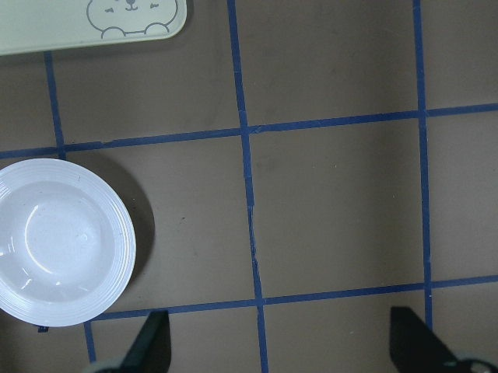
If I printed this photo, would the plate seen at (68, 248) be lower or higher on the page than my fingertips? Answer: Higher.
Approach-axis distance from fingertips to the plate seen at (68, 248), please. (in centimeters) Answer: Around 32.5 cm.
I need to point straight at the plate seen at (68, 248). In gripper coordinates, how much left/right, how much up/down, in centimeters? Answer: 26.1 cm to the left, then 6.3 cm down.
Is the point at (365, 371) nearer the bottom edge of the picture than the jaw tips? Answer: Yes.
